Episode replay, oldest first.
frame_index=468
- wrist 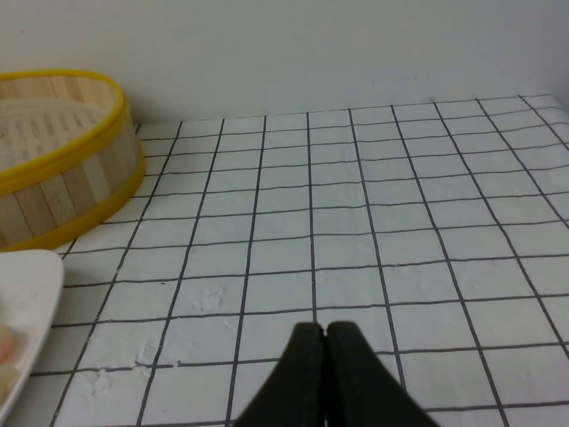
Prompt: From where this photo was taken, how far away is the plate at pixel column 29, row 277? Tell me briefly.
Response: I'd say 14.9 inches.

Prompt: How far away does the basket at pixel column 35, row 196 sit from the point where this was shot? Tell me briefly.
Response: Its depth is about 16.0 inches.

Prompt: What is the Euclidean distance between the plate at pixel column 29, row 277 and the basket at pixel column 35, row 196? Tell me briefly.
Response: Around 2.5 inches.

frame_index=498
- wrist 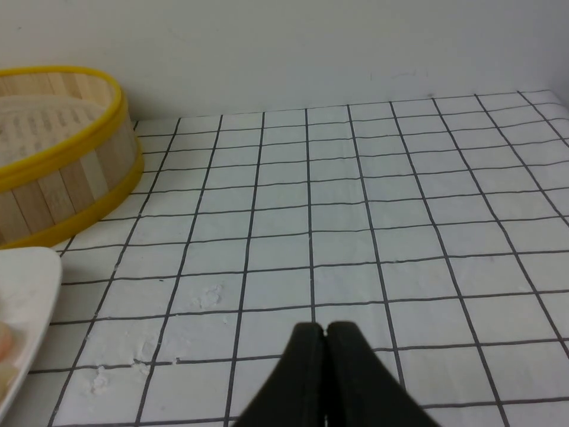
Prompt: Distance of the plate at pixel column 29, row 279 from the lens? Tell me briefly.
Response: About 14.8 inches.

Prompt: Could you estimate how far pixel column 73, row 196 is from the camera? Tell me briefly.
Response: Roughly 17.0 inches.

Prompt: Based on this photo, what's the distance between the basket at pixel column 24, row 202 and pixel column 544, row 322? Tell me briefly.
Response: I'd say 14.4 inches.

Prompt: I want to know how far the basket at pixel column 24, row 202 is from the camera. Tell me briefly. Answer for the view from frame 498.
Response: Roughly 15.9 inches from the viewpoint.

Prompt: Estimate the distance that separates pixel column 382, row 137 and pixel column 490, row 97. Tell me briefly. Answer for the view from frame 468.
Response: About 6.2 inches apart.

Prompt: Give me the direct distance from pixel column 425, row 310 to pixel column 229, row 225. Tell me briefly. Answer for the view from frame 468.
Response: Approximately 7.0 inches.

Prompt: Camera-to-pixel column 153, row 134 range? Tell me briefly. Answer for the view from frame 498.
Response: It's roughly 23.6 inches from the lens.

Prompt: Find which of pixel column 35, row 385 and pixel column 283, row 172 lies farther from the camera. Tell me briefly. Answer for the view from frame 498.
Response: It's pixel column 283, row 172.

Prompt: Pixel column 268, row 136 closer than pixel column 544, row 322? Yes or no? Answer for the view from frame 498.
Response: No.

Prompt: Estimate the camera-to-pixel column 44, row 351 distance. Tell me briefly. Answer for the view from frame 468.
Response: I'd say 13.4 inches.

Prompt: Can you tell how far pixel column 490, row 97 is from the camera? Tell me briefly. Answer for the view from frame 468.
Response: Looks like 24.0 inches.

